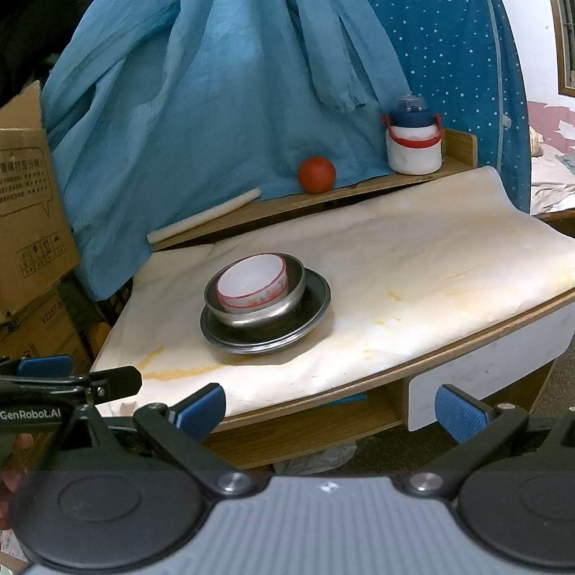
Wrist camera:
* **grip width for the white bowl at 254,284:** 8.8 cm.
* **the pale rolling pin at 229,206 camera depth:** 56.2 cm.
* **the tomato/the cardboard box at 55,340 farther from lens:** The tomato.
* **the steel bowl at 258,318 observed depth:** 34.7 cm.
